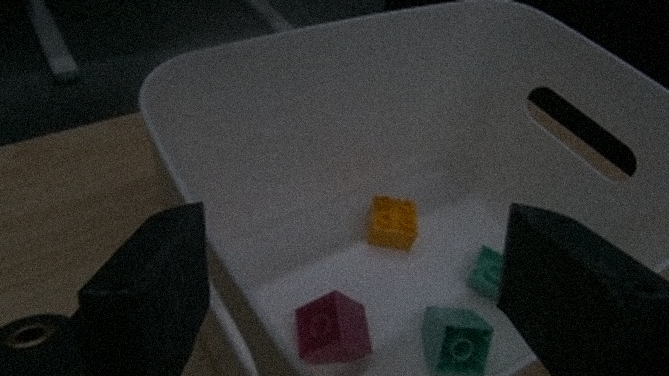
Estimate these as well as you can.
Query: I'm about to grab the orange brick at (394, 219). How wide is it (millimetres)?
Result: 34
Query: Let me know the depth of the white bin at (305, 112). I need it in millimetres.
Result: 282
